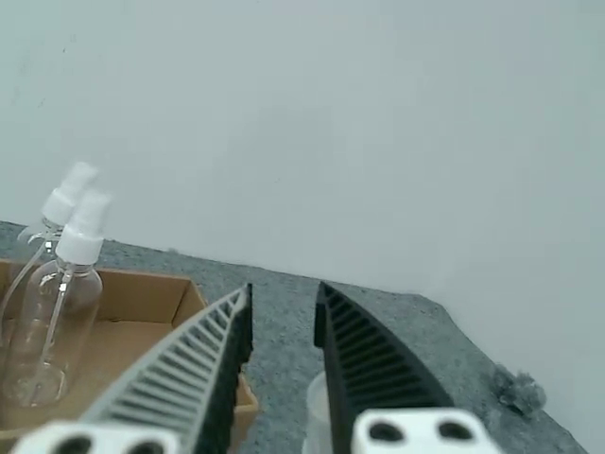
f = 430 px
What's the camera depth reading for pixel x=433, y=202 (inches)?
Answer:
32.4 inches.
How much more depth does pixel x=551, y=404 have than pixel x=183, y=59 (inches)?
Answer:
6.8 inches.
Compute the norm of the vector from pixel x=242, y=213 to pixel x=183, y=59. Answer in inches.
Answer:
9.8 inches.
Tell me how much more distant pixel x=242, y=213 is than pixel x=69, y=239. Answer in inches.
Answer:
14.6 inches.
